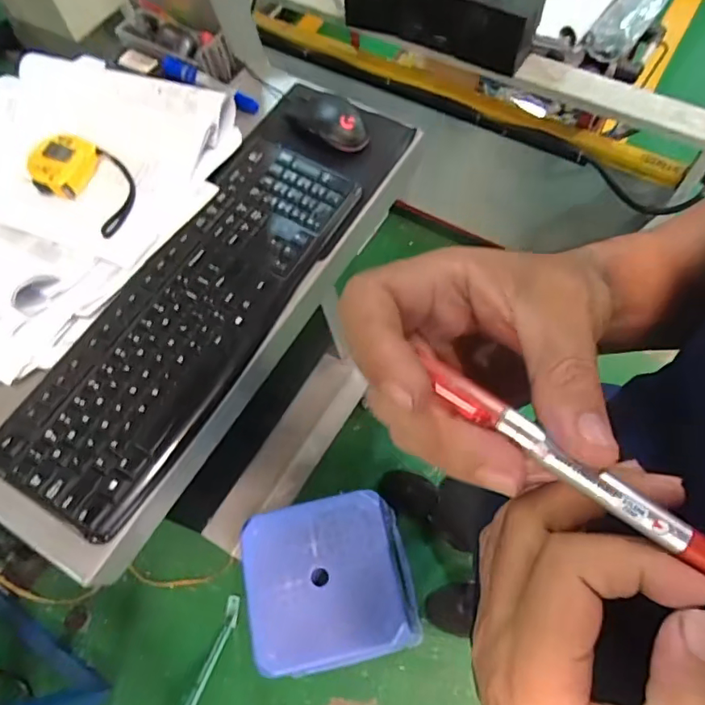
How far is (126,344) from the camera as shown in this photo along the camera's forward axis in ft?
1.68

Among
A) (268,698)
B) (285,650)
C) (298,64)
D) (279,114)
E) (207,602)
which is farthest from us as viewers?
(298,64)

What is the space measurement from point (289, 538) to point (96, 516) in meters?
0.52

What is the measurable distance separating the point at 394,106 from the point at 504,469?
142.2 centimetres

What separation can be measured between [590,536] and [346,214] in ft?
1.54

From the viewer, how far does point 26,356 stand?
20.17 inches

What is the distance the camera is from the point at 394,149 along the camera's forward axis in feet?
2.06

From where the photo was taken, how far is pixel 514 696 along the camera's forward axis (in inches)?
6.26

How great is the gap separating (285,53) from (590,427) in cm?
168.4

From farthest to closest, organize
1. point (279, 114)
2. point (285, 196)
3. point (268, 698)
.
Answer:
point (268, 698) → point (279, 114) → point (285, 196)

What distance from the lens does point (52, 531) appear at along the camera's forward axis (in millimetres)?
459

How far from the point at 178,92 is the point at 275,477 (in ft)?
3.29

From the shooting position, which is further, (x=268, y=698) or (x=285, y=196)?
(x=268, y=698)

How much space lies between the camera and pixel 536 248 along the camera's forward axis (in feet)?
5.39

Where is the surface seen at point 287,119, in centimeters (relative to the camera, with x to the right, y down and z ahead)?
(-8.1, -29.0, 65.7)

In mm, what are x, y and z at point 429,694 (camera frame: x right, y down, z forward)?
(188, 831, 1261)

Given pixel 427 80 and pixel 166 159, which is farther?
pixel 427 80

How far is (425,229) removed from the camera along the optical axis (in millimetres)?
1862

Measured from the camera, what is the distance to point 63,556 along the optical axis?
0.45m

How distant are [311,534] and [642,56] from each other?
1.25 metres

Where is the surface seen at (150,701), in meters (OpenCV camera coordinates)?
(-0.510, 0.881, 1.320)

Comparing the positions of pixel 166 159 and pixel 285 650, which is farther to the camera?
pixel 285 650

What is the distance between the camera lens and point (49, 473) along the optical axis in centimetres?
46.2
